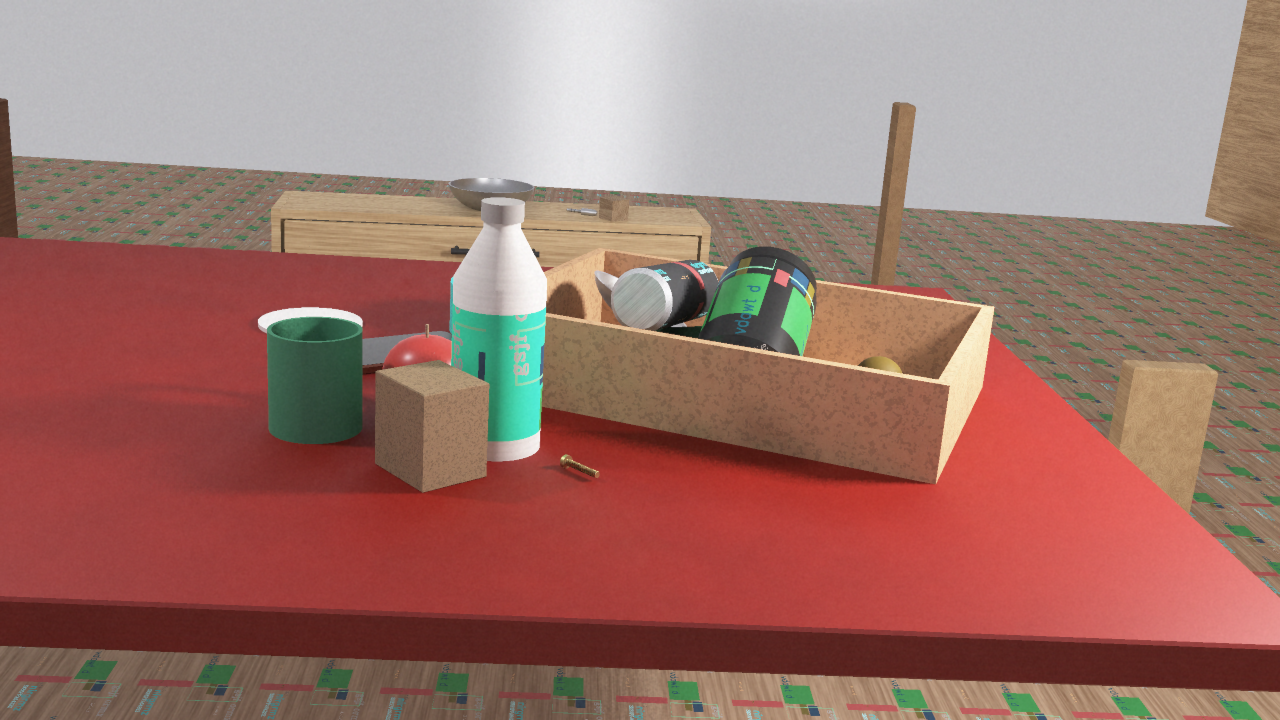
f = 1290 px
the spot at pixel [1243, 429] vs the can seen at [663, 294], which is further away the spot at pixel [1243, 429]
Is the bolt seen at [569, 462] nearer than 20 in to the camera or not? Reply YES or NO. NO
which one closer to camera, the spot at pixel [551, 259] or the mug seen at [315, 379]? the mug seen at [315, 379]
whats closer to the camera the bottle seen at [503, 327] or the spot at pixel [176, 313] the bottle seen at [503, 327]
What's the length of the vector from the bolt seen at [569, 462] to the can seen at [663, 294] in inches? approx. 7 in
